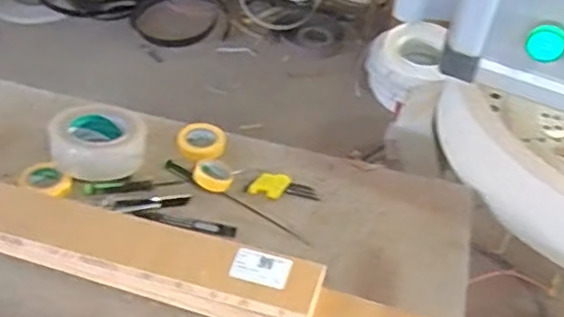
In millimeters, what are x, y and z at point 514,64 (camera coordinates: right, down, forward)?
(187, -76, 521)

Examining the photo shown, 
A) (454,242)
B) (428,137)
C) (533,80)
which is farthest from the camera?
(428,137)

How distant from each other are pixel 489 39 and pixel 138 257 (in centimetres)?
42.5

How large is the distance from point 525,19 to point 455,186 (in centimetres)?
42.2

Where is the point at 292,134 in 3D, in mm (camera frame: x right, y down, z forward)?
(38, -86, 2355)

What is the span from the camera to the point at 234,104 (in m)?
2.450

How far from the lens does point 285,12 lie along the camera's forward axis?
278.5 centimetres

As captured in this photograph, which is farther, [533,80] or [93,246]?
[93,246]

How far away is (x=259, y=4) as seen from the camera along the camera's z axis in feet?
9.186

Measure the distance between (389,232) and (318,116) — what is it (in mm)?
1613

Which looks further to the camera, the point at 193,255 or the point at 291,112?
the point at 291,112

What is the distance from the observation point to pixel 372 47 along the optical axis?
2474mm

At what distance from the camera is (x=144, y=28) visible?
2634 mm

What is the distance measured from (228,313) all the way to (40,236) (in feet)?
0.817

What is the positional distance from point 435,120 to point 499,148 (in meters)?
0.150

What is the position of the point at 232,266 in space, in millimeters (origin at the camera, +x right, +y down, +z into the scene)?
(-53, 115, 678)

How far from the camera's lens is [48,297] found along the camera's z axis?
70.5 centimetres

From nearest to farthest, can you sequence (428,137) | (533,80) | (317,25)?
(533,80)
(428,137)
(317,25)

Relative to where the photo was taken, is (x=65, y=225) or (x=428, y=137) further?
(x=428, y=137)

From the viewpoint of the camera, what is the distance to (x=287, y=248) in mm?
790

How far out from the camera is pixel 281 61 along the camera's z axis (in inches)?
103.81

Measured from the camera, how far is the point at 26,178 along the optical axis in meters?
0.826

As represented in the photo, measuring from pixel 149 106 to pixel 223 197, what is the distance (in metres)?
1.599
